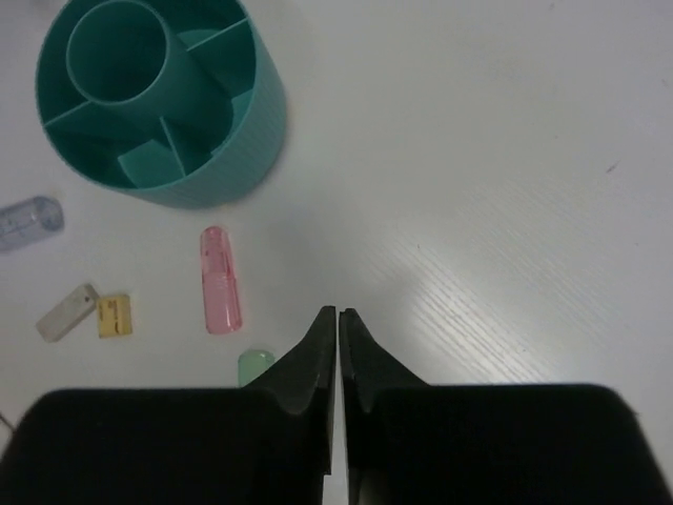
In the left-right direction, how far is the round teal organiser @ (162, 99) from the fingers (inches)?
left by 4.0 in

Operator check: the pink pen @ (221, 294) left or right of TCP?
left

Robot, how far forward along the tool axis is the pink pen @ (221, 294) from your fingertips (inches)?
~4.3 in

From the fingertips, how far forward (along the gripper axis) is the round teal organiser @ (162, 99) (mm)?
~146 mm

